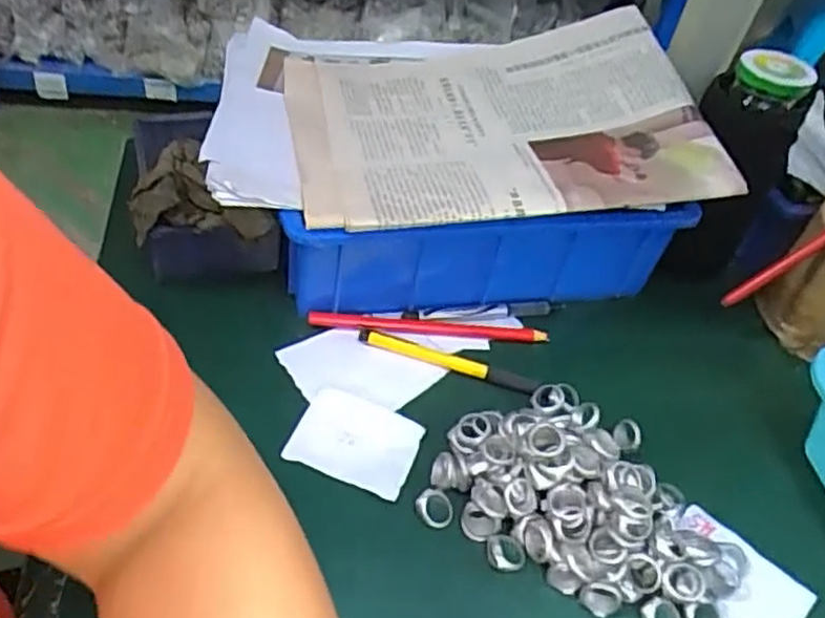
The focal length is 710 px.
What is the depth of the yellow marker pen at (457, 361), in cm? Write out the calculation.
Edge pixels: (358, 333), (536, 389)
Physical size across the line of sight: about 12.6 cm
Size in pixels = sqrt((536 - 358)^2 + (389 - 333)^2) = 187 px
Depth = focal length * physical size / size in pixels = 710 * 12.6 / 187 = 47.8 cm
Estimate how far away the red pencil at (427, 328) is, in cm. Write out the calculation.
Edge pixels: (307, 317), (548, 337)
Physical size across the line of sight: about 17.1 cm
Size in pixels = sqrt((548 - 307)^2 + (337 - 317)^2) = 242 px
Depth = focal length * physical size / size in pixels = 710 * 17.1 / 242 = 50.2 cm
